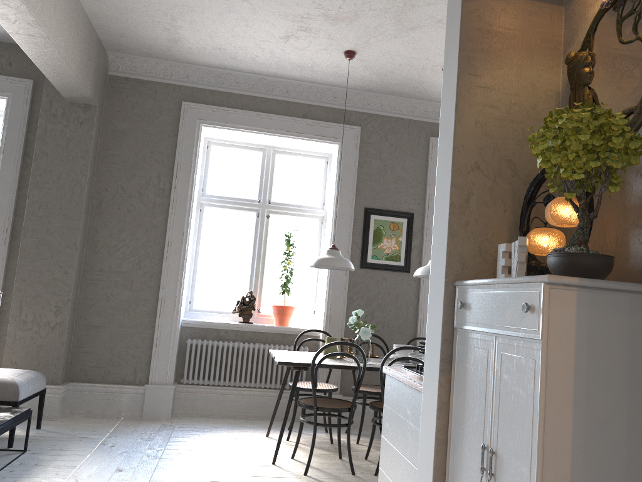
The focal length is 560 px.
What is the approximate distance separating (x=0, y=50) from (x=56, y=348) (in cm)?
277

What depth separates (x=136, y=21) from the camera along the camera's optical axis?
4502 millimetres

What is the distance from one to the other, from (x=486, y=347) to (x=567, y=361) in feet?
1.19

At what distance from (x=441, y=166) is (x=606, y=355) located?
1048 mm

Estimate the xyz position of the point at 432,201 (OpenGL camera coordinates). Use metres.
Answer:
(0.91, 0.40, -5.73)

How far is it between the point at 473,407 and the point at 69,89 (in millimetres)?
4327

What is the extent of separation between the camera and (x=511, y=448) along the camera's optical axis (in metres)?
1.61

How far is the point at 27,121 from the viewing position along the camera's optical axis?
5.07m

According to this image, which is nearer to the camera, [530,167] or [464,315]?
[464,315]

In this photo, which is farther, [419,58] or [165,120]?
[165,120]

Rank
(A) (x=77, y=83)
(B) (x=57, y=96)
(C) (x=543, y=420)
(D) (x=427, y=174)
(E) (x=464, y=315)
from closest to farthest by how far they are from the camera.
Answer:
(C) (x=543, y=420) → (E) (x=464, y=315) → (A) (x=77, y=83) → (B) (x=57, y=96) → (D) (x=427, y=174)

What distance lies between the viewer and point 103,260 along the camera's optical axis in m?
5.09

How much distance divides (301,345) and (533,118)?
3.42 m

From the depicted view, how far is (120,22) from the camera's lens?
454 centimetres

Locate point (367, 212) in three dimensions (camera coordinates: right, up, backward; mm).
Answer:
(223, 287, -5593)

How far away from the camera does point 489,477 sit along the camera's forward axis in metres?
1.70

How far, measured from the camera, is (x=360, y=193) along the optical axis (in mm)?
5619

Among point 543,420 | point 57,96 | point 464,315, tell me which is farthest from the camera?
point 57,96

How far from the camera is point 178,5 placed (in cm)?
419

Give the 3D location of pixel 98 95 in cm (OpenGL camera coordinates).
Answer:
(-222, 131, -499)

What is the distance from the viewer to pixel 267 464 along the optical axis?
393cm

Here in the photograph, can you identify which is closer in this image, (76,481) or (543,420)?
(543,420)

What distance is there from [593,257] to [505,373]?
432 millimetres
